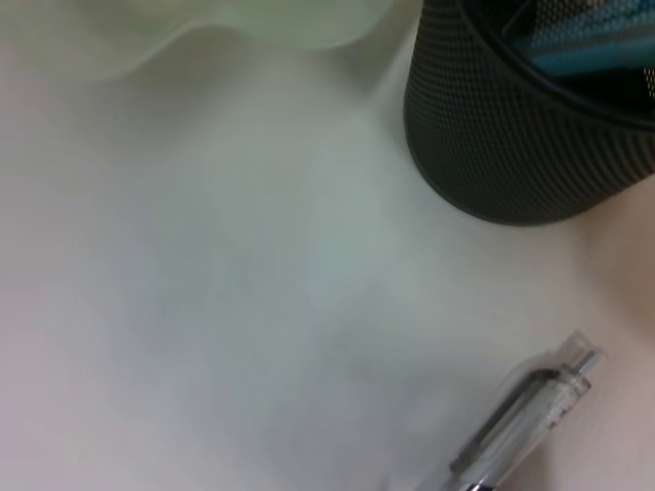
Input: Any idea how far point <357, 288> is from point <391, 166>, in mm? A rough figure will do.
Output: 44
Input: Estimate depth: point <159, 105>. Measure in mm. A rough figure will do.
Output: 218
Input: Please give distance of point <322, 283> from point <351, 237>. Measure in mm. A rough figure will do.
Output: 18
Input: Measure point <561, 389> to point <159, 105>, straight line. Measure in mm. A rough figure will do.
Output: 164
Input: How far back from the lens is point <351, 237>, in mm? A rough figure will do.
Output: 209
